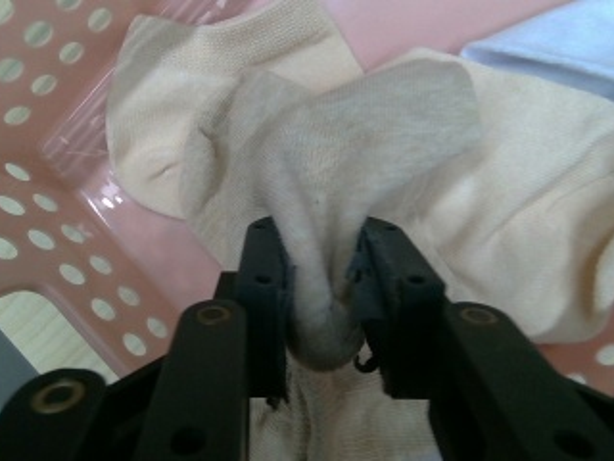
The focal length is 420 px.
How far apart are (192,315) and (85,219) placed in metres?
0.11

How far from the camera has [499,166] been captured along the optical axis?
0.13 metres

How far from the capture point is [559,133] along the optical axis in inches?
4.81

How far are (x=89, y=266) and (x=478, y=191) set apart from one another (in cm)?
12.9

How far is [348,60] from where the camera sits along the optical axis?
5.89 inches

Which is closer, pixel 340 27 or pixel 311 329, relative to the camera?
pixel 311 329

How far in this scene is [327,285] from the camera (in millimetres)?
94

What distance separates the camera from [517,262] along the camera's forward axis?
0.13 metres

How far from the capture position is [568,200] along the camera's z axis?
0.13 meters

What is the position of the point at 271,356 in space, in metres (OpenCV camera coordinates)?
(-0.007, 0.023, 0.077)

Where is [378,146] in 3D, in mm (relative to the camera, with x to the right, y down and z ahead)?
(17, -20, 102)

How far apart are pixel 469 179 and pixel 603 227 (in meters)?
0.04

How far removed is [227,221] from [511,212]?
90mm

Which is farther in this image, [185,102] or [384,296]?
[185,102]

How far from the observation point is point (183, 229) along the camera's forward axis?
0.16 metres

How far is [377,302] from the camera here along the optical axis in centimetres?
8.6

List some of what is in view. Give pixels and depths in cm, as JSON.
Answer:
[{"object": "beige knitted sock", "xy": [417, 154], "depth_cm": 10.3}]

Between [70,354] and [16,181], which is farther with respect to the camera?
[70,354]
